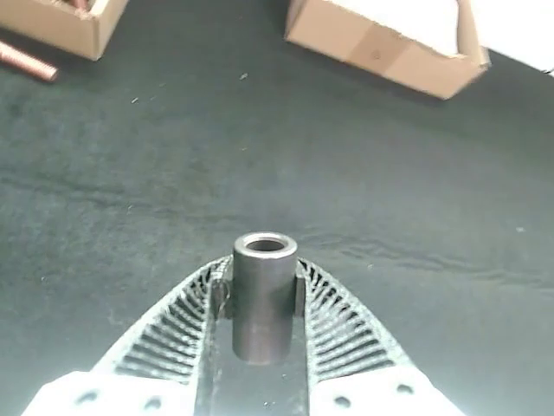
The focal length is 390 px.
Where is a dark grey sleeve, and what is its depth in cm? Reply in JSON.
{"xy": [264, 299], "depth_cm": 11.7}
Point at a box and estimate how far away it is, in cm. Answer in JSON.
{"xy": [381, 39], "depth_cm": 34.6}
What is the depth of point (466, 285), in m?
0.326
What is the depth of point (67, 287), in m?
0.219
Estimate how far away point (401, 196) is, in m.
0.339
